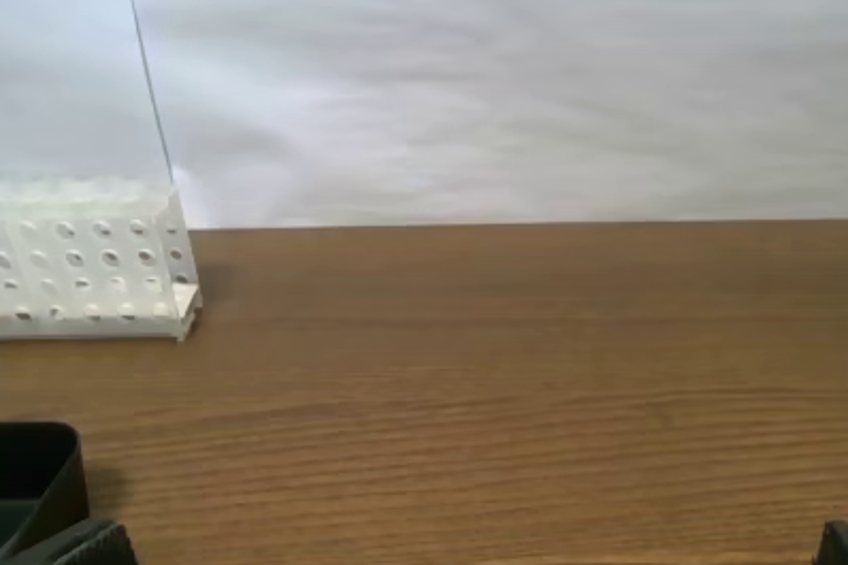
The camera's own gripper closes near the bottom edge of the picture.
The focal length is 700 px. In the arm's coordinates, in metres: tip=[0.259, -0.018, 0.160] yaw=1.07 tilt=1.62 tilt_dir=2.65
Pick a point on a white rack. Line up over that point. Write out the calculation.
White rack: at (37, 259)
Where the gripper would land: below the picture
Error right in the picture ≈ -0.292 m
Error up in the picture ≈ 0.305 m
Picture right, in the arm's axes = (cos(yaw), sin(yaw)) = (cos(1.07), sin(1.07)) = (0.480, 0.877)
Picture up, in the arm's axes = (-sin(yaw), cos(yaw)) = (-0.877, 0.480)
Move = error right × picture right + error up × picture up = -0.292 × (0.480, 0.877) + 0.305 × (-0.877, 0.480) = (-0.408, -0.110) m
Goal = tip + move = (0.259, -0.018) + (-0.408, -0.110) = (-0.149, -0.128) m
Distance to move = √((-0.408)² + (-0.110)²) = 0.423 m
Already lined up (within 0.02 m)? 0.423 ≥ 0.02, so no
